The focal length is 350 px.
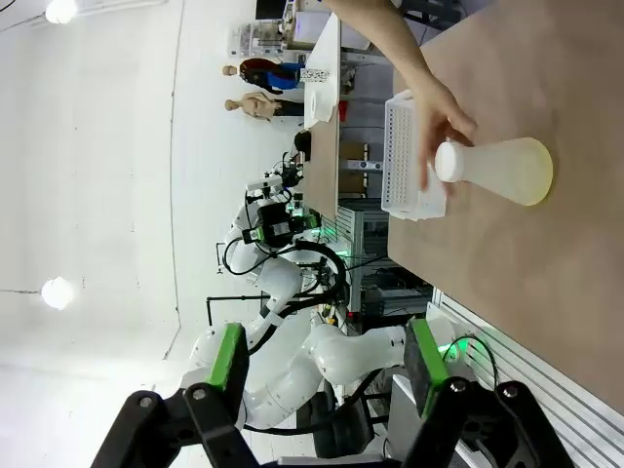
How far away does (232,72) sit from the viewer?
14.060 feet

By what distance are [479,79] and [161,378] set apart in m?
4.24

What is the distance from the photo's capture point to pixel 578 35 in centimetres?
32.5

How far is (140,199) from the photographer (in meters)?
4.61

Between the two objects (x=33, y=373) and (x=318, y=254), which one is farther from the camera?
(x=33, y=373)

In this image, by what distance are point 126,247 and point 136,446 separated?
5.30 metres

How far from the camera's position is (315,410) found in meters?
2.74

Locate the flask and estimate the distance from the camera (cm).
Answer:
(507, 171), 41.5 cm

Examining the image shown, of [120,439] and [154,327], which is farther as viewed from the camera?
[154,327]

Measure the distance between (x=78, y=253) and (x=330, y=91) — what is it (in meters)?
4.64

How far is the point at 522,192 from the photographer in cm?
45.1

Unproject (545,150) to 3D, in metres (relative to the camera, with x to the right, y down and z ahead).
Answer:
(0.344, -0.131, 0.434)

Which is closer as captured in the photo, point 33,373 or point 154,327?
point 33,373

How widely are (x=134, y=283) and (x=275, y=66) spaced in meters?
3.61

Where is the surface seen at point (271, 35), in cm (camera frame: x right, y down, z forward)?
(-60.7, -294.5, 451.1)

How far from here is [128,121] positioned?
439.8 centimetres

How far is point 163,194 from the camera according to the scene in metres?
4.66

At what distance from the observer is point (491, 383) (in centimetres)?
72.9
